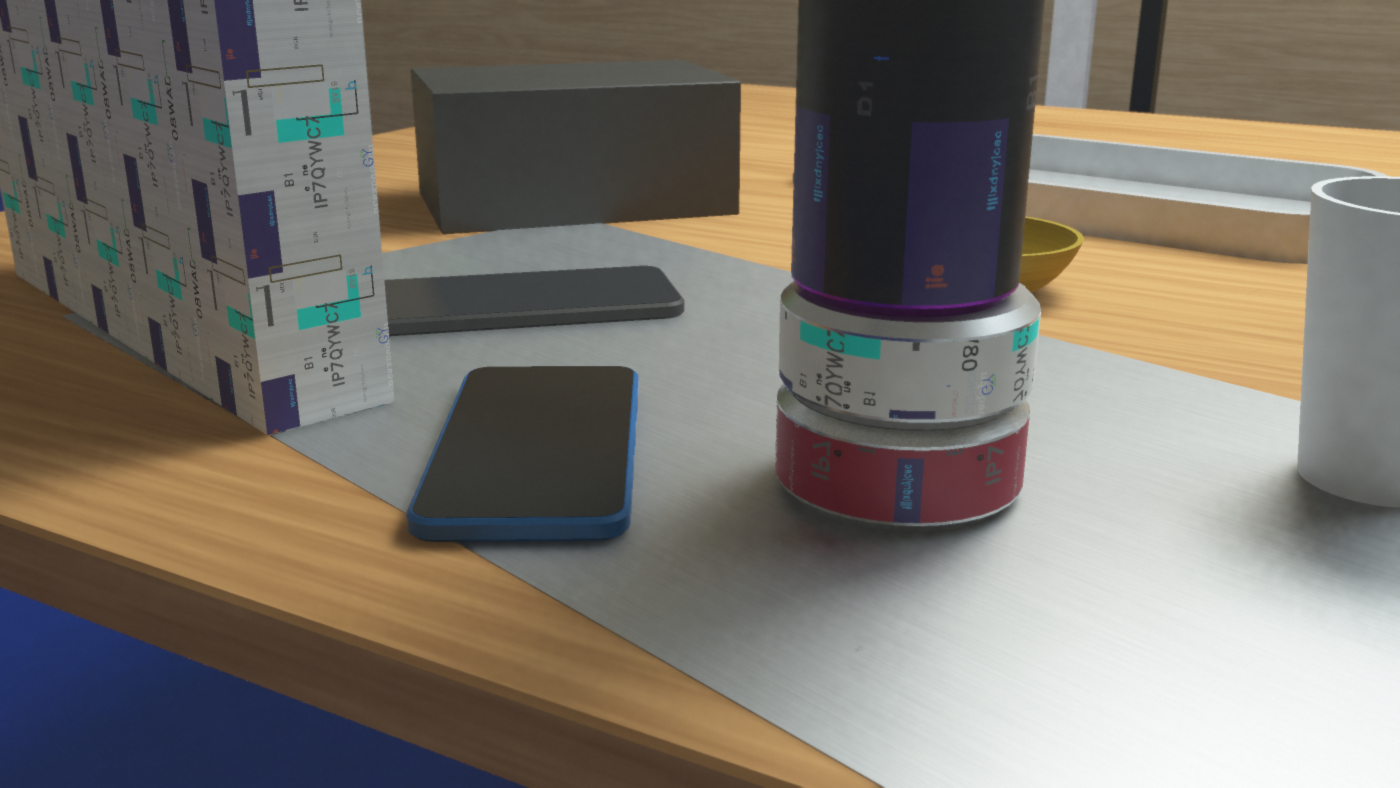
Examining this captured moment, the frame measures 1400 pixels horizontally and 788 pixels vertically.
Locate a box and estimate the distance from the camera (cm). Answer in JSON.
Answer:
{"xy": [575, 144], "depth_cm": 80.6}

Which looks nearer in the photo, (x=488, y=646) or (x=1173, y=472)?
(x=488, y=646)

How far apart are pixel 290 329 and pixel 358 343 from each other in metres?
0.03

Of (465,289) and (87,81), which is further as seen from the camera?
(465,289)

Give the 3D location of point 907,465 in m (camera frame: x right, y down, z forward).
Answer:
(0.065, 0.022, 0.409)

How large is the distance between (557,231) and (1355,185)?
0.47 m

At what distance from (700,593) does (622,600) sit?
23mm

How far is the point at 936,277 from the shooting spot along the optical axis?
39.3cm

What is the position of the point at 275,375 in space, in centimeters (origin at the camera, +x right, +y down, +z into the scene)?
(-15.9, -0.7, 49.0)

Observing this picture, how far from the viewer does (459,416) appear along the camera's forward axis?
0.49 m

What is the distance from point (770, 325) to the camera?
24.70 inches

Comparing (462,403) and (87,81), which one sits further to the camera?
(87,81)

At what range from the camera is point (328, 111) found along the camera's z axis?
1.564 ft

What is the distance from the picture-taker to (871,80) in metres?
0.38

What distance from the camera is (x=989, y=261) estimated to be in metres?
0.40

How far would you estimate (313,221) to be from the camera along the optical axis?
0.48 metres

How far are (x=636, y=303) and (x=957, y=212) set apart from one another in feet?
0.88

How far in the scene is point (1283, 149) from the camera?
3.570 ft
